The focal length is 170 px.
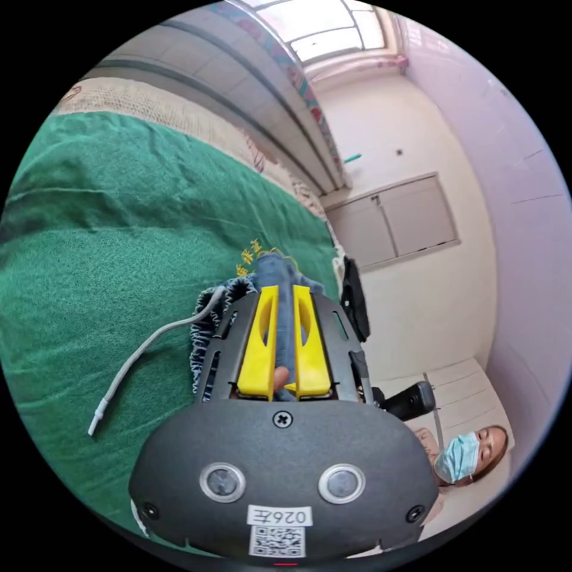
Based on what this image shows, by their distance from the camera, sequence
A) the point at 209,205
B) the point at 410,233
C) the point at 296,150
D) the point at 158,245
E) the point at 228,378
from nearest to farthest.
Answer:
1. the point at 228,378
2. the point at 158,245
3. the point at 209,205
4. the point at 296,150
5. the point at 410,233

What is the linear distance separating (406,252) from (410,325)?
1.175m

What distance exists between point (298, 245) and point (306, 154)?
134.9 cm

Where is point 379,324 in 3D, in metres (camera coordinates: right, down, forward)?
(1.544, 0.551, 2.524)

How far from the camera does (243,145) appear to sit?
0.391 m

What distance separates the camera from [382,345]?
2546 millimetres

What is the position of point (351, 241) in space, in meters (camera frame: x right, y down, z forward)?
(1.008, -0.779, 2.468)

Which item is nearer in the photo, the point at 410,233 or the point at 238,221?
the point at 238,221

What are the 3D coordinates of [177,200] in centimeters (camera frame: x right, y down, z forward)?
(-15.3, -12.6, 18.5)

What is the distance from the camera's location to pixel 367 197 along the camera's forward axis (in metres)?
2.164

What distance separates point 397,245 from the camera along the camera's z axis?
218.4cm

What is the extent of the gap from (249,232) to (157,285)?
0.693 feet

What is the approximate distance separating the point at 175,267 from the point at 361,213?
2.716m

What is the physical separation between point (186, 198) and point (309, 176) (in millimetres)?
1987

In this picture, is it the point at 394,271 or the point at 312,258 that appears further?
the point at 394,271

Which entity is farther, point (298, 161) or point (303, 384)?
point (298, 161)

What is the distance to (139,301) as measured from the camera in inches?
5.12

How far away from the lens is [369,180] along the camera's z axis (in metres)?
2.066

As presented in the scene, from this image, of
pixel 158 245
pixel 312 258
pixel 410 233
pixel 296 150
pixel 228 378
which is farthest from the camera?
pixel 410 233

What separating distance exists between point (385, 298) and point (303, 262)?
2437 mm

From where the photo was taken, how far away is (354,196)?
7.328 ft

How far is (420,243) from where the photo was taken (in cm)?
201.2

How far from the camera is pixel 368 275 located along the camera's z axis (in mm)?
2484
